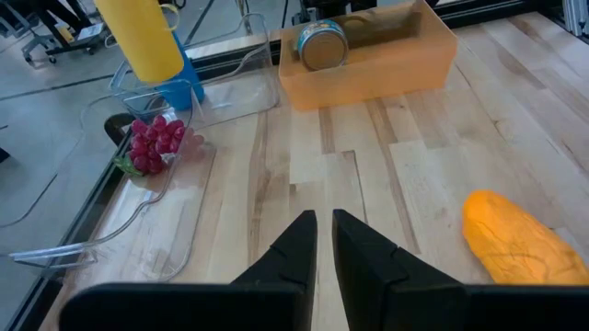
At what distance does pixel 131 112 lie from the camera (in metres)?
0.463

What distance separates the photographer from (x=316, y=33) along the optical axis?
0.484 m

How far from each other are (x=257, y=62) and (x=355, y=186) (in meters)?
0.388

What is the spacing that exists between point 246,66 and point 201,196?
13.29 inches

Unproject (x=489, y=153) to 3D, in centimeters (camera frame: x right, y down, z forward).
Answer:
(22.3, -1.8, 34.4)

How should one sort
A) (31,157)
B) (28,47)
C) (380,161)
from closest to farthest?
1. (380,161)
2. (31,157)
3. (28,47)

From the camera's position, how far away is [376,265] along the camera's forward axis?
6.6cm

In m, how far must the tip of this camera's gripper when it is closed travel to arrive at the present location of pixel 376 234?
0.029

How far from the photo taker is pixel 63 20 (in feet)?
12.560

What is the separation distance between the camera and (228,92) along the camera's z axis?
22.50 inches

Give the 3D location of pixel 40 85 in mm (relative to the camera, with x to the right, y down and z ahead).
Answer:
(-2950, -957, 3382)

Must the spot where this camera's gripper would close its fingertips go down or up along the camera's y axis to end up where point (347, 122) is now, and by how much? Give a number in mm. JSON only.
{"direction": "up", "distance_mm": 86}

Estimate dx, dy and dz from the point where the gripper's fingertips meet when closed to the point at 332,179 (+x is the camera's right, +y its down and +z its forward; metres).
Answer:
(0.034, -0.005, 0.259)

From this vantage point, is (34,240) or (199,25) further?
(199,25)

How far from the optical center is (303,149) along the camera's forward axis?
417 millimetres

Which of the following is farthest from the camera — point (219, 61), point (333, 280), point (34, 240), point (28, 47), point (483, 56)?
point (28, 47)

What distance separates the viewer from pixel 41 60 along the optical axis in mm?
3992

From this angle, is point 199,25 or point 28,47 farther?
point 28,47

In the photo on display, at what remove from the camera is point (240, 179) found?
1.324 ft

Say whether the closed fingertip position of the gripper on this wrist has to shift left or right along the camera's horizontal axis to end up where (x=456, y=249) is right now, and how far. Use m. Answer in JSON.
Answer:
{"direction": "right", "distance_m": 0.139}

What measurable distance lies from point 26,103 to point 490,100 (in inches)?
164.29

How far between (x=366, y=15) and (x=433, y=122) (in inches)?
10.46

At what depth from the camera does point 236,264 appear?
0.318 metres

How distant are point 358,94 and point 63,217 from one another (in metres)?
1.860

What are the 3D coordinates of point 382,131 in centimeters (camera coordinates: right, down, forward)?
(11.6, -5.0, 40.7)

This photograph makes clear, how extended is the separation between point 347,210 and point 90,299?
1.023ft

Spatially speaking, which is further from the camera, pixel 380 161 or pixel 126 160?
pixel 126 160
